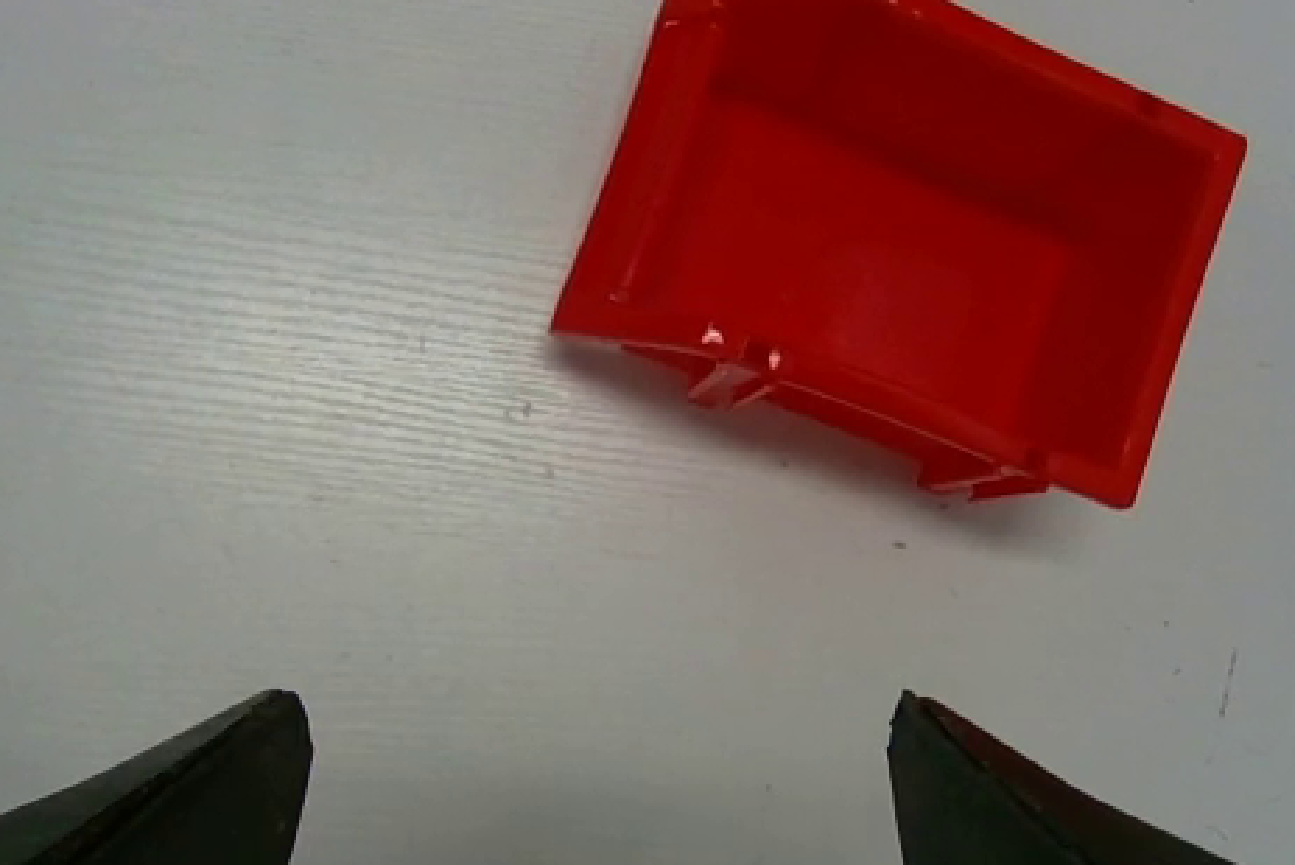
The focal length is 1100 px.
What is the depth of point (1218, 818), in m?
0.416
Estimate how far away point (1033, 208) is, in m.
0.382
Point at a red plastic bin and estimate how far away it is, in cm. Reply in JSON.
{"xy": [882, 216], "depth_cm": 38.8}
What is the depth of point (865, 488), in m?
0.391
